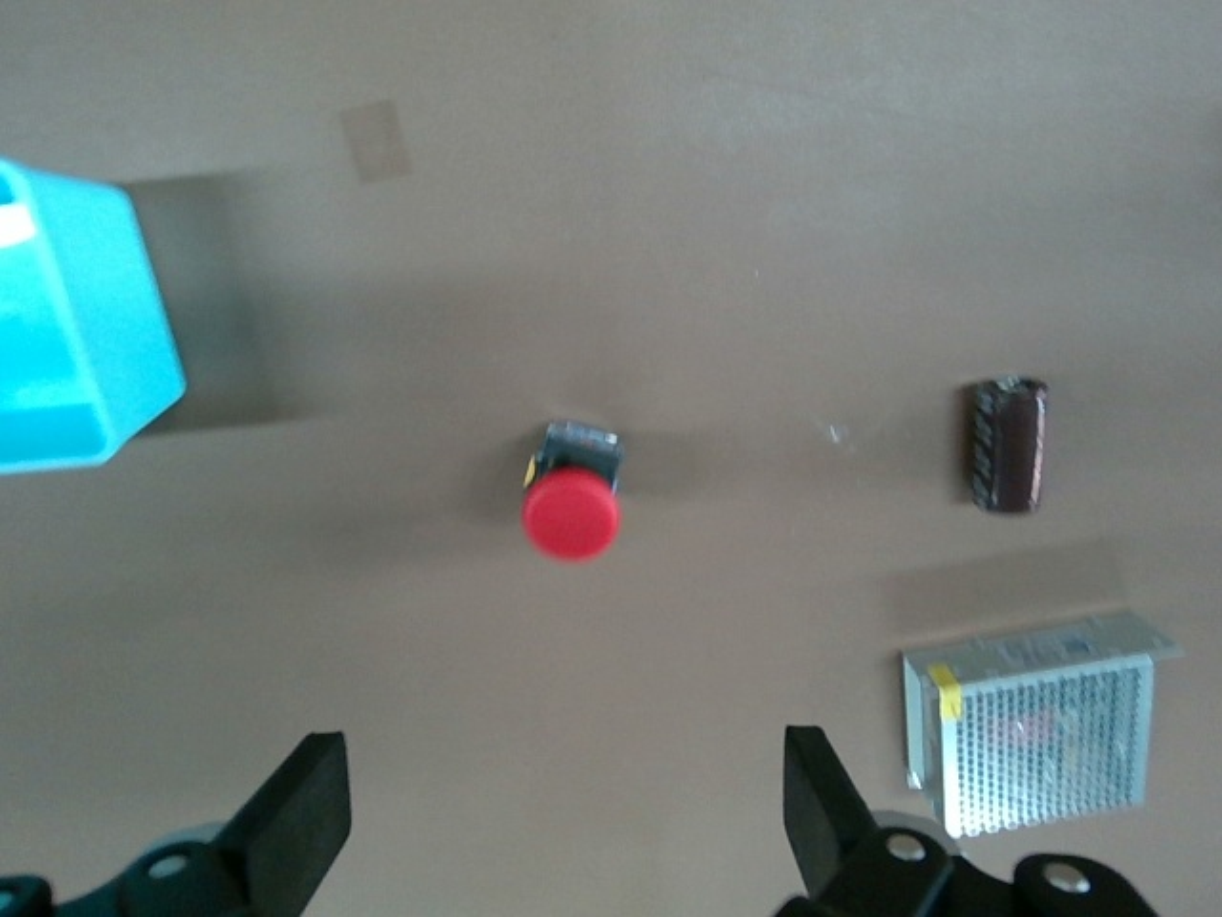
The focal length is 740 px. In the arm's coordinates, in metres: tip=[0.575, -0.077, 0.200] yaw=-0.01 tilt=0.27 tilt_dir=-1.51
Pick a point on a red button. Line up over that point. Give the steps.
Red button: at (571, 501)
Spot straight below the gripper: (582, 507)
Error right in the image: about -0.004 m
Error up in the image: about 0.003 m
Image right, in the arm's axes = (cos(yaw), sin(yaw)) = (cos(-0.01), sin(-0.01)) = (1.000, -0.010)
Image up, in the arm's axes = (-sin(yaw), cos(yaw)) = (0.010, 1.000)
Move = error right * image right + error up * image up = -0.004 * (1.000, -0.010) + 0.003 * (0.010, 1.000) = (-0.004, 0.003) m
New position = tip + move = (0.575, -0.077) + (-0.004, 0.003) = (0.571, -0.074) m
Length of the move = sqrt((-0.004)^2 + 0.003^2) = 0.005 m
Lined up before moving (within 0.02 m)? 0.005 < 0.02, so yes
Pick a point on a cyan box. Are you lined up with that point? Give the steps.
Cyan box: at (88, 318)
Spot straight below the gripper: (582, 507)
Error right in the image: about -0.183 m
Error up in the image: about 0.075 m
Image right, in the arm's axes = (cos(yaw), sin(yaw)) = (cos(-0.01), sin(-0.01)) = (1.000, -0.010)
Image up, in the arm's axes = (-sin(yaw), cos(yaw)) = (0.010, 1.000)
Move = error right * image right + error up * image up = -0.183 * (1.000, -0.010) + 0.075 * (0.010, 1.000) = (-0.182, 0.077) m
New position = tip + move = (0.575, -0.077) + (-0.182, 0.077) = (0.393, 0.000) m
Length of the move = sqrt((-0.182)^2 + 0.077^2) = 0.198 m
Lined up (within 0.02 m)? 0.198 >= 0.02, so no
